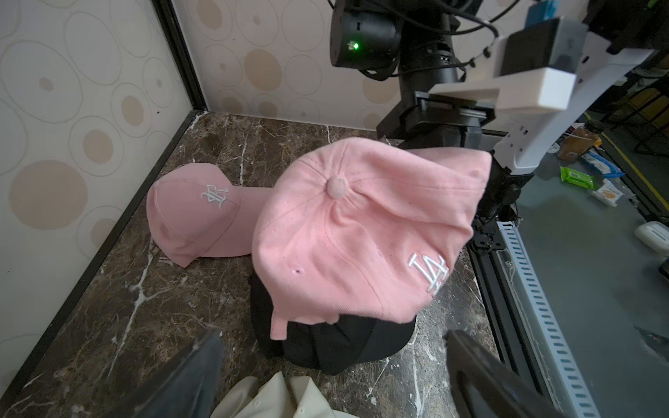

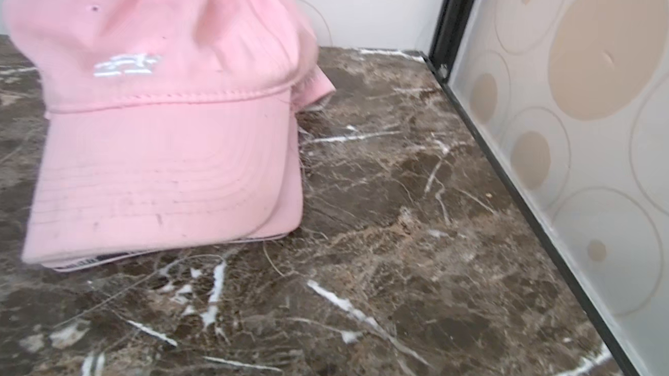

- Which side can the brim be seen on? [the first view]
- Left
